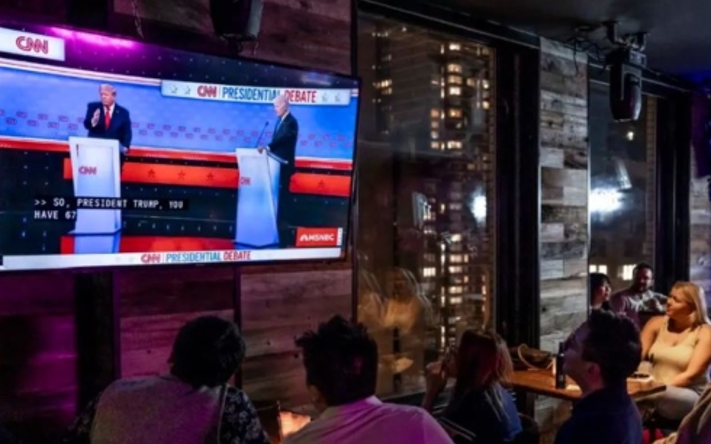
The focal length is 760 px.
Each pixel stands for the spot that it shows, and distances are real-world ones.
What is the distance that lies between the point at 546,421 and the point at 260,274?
2586mm

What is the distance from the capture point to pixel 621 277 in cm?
643

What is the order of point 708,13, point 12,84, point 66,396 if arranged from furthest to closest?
point 708,13 > point 66,396 > point 12,84

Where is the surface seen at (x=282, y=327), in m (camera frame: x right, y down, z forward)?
(-0.35, 0.50, 3.59)

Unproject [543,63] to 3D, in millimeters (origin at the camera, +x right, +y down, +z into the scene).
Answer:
(1250, -1056, 5025)

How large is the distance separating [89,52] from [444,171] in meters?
2.62

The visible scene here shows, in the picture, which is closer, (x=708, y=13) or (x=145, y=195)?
(x=145, y=195)

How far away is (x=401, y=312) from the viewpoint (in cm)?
449

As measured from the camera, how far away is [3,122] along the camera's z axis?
240cm

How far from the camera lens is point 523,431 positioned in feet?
9.38

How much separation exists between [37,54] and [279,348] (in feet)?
5.70

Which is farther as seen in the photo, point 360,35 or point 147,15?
point 360,35

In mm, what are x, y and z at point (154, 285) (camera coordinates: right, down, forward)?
(-827, 260, 3132)

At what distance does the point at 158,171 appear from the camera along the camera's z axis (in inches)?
111

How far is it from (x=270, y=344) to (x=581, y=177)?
287cm

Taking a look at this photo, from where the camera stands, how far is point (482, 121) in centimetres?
500

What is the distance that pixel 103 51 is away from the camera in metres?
2.62

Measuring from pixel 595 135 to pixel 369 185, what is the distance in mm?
2660

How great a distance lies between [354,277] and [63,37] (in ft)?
6.25

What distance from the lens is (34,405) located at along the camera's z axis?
112 inches

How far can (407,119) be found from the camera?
4476 millimetres

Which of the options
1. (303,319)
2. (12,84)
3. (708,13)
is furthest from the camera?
(708,13)

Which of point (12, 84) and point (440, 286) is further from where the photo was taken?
point (440, 286)
